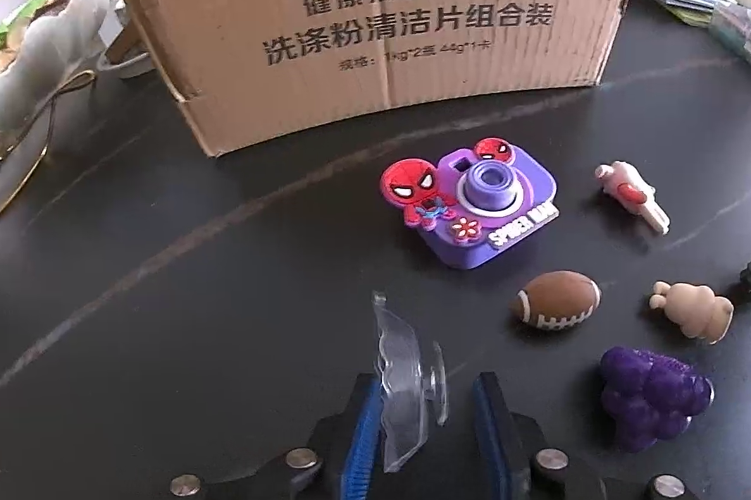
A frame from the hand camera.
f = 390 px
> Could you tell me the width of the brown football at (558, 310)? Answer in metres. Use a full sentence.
For the brown football at (558, 310), the width is 0.020 m.
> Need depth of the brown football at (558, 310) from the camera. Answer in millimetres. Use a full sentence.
The camera is separated from the brown football at (558, 310) by 125 mm.
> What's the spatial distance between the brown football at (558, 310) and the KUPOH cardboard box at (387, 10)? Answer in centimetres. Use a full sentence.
The segment joining the brown football at (558, 310) and the KUPOH cardboard box at (387, 10) has a length of 14.3 cm.
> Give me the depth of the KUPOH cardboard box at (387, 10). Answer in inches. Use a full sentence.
The KUPOH cardboard box at (387, 10) is at a depth of 5.5 in.
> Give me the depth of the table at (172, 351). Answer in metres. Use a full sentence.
From the viewpoint of this photo, the table at (172, 351) is 0.140 m away.
